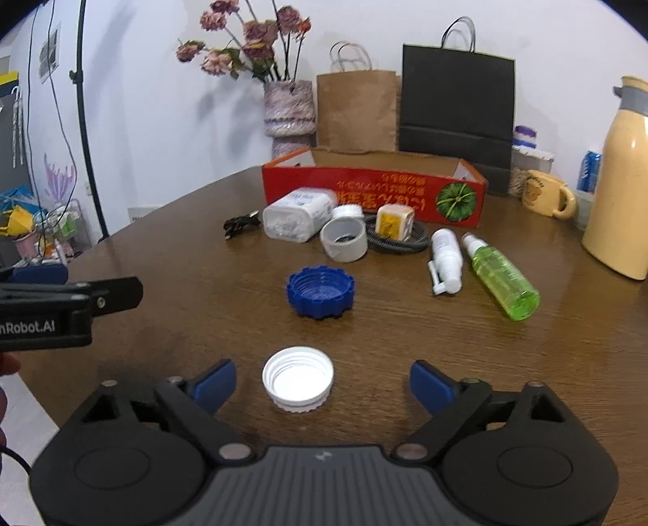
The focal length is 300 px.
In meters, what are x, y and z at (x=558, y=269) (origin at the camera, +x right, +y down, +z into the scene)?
(0.303, -0.029, 0.304)

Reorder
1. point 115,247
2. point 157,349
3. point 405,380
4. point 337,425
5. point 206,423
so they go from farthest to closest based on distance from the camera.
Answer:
point 115,247 > point 157,349 > point 405,380 > point 337,425 > point 206,423

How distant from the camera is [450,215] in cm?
40.1

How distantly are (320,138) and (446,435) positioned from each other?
0.801m

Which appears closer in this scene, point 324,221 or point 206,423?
point 206,423

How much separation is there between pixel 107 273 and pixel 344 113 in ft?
2.086

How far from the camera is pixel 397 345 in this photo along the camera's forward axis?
0.212 meters

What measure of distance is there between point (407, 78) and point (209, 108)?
2.155 ft

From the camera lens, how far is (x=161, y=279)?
0.988 feet

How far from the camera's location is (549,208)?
1.570ft

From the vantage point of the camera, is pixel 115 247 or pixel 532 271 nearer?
pixel 532 271

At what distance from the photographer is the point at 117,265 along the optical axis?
1.112 feet

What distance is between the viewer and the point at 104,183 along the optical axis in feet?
3.822

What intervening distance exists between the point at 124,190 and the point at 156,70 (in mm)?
606

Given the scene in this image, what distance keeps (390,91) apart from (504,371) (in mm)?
683

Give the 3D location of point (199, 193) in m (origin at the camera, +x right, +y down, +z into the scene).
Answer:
(-0.284, -0.224, 0.613)

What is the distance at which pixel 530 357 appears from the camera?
19.0 cm

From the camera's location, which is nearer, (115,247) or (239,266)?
(239,266)

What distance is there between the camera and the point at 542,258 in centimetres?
32.9

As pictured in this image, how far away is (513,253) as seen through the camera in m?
0.339

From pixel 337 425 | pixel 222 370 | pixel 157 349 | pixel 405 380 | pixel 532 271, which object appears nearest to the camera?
pixel 222 370

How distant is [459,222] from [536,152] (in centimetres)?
36.1

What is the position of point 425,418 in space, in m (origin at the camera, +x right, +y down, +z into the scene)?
(0.058, 0.074, 0.159)
